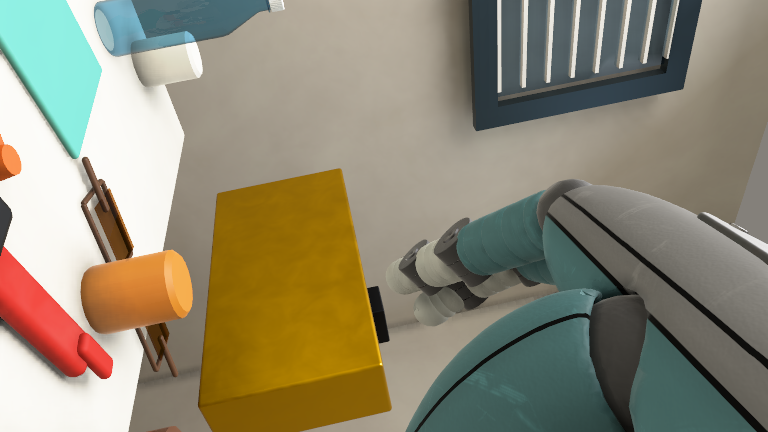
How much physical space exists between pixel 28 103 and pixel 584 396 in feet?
1.804

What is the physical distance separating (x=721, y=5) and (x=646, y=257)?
177.2 centimetres

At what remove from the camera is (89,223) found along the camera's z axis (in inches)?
22.10

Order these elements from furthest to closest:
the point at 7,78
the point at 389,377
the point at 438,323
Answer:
the point at 389,377, the point at 7,78, the point at 438,323

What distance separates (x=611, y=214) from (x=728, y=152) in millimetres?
2056

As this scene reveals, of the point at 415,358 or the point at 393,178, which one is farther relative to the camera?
the point at 415,358

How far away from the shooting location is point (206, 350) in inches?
35.57

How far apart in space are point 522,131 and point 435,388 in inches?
64.87

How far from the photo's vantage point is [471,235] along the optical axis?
14.2 centimetres

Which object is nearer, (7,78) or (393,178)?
(7,78)

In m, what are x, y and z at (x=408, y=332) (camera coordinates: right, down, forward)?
(0.086, 0.409, 2.055)

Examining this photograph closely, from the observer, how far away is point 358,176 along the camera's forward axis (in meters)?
1.663

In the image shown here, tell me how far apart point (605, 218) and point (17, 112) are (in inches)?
20.30

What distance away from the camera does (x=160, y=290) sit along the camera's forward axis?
0.520 m

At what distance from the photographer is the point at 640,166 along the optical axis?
1822 millimetres

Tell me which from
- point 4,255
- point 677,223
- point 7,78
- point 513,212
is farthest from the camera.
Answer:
point 7,78

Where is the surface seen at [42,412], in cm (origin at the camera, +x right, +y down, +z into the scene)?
(-24.8, 14.3, 42.5)

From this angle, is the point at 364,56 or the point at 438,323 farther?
the point at 364,56

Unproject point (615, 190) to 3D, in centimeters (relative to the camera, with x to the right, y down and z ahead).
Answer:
(4.1, -0.5, 10.4)

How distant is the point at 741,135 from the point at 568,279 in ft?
6.720

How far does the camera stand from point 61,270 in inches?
19.46

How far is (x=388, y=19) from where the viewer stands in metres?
1.403

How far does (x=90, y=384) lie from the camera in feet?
1.650
